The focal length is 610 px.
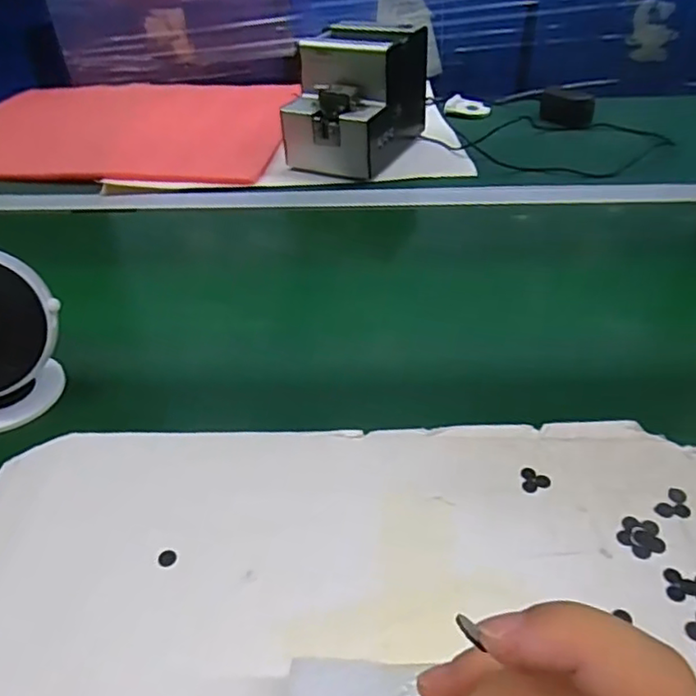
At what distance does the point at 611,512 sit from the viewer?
37.7cm

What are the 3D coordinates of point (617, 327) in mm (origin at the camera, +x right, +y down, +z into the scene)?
(585, -45, 1321)

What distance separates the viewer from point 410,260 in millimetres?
1330

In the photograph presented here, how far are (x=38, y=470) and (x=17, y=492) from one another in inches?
0.70

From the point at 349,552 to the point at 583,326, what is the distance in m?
1.110

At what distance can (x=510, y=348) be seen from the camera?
4.472ft

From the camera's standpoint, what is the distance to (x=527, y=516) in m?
0.378

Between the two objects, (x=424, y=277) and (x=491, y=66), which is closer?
(x=491, y=66)

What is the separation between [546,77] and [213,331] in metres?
0.840

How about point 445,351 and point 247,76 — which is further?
point 445,351

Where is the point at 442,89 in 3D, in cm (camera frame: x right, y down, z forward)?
(16.9, -46.0, 108.5)

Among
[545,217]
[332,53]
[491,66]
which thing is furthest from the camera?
[545,217]

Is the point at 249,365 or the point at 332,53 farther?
the point at 249,365

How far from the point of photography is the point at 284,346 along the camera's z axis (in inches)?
55.19

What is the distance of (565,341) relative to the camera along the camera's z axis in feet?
4.394

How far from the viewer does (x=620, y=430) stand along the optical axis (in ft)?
1.367

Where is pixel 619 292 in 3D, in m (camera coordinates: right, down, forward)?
(0.585, -0.120, 1.314)

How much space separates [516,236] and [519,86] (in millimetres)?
308

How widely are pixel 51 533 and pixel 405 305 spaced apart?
106.4 centimetres

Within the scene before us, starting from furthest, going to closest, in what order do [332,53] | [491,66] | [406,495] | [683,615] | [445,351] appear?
[445,351], [491,66], [332,53], [406,495], [683,615]

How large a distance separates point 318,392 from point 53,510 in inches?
41.61

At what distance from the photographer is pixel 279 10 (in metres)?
0.997

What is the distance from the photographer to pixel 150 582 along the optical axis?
0.353m
